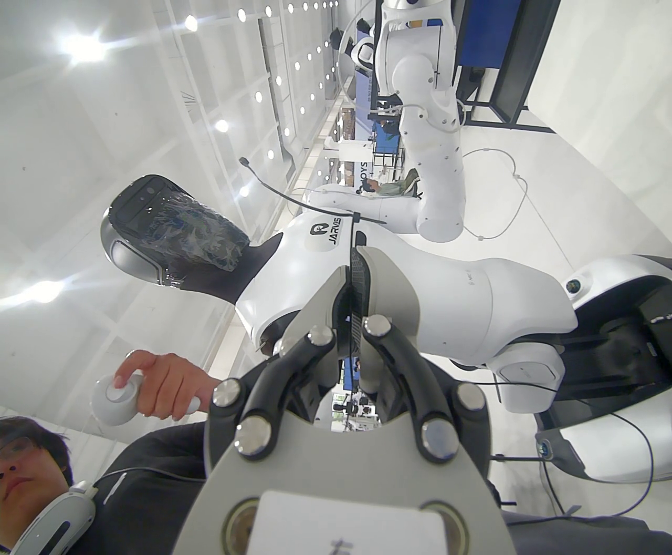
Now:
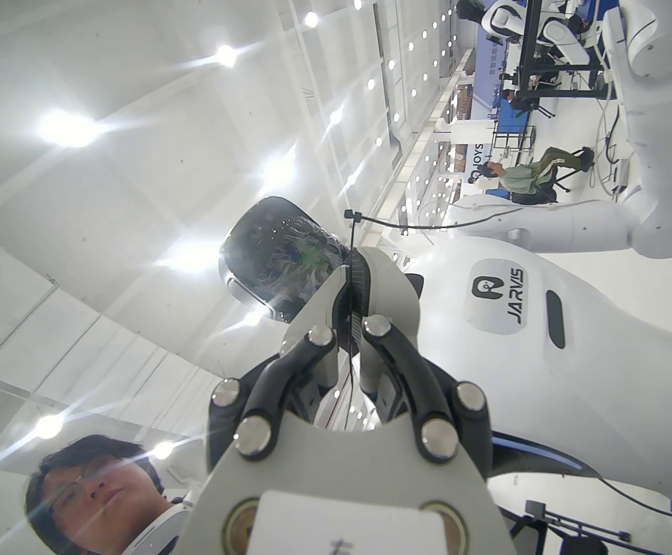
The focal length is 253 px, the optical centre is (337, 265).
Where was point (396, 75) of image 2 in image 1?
[284, 92]
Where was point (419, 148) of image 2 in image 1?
[311, 163]
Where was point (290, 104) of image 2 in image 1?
[170, 106]
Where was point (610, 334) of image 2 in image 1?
[391, 252]
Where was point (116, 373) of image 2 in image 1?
out of view
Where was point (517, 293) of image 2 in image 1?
[332, 229]
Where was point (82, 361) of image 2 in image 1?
out of view
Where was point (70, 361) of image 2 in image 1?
out of view
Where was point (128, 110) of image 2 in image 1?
out of view
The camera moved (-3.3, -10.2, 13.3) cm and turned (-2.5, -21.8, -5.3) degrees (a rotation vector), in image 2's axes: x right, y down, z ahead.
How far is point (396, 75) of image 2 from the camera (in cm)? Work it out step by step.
Match in image 1: (284, 92)
Lens distortion: small
Corrected for the turn = (284, 92) rotated by (2.5, 21.8, 5.3) degrees = (399, 74)
Shift in x = 399 - 396 = 3 px, too small to triangulate
Estimated depth ≈ 498.9 cm
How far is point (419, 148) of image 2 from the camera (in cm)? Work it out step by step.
Match in image 1: (311, 163)
Lens distortion: small
Corrected for the turn = (311, 163) rotated by (2.5, 21.8, 5.3) degrees = (421, 148)
Shift in x = 421 - 419 = 2 px, too small to triangulate
Estimated depth ≈ 605.2 cm
